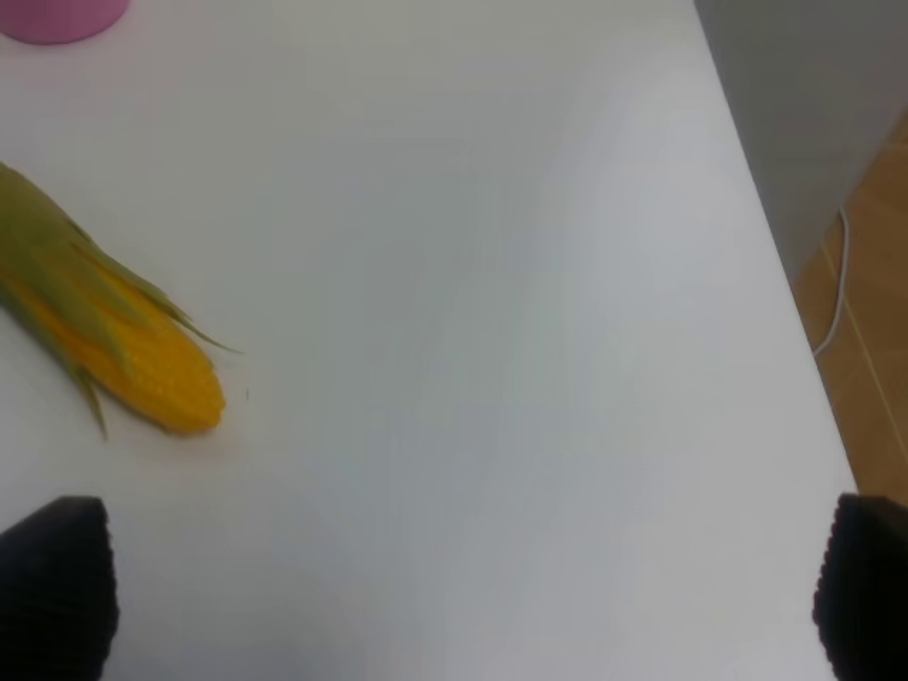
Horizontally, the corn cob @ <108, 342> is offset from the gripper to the left.
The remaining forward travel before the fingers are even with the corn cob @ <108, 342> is 254 millimeters.
